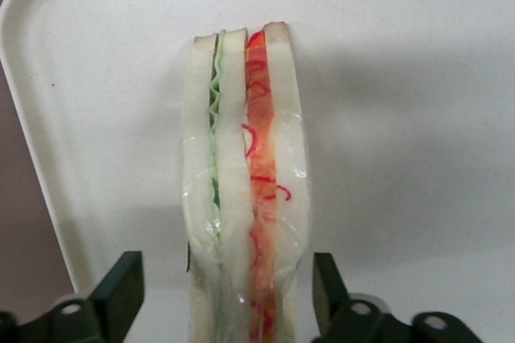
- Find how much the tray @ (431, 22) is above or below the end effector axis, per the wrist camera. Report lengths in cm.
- 10.6 cm up
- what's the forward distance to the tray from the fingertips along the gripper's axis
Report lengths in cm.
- 4.2 cm
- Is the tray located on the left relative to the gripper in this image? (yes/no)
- no
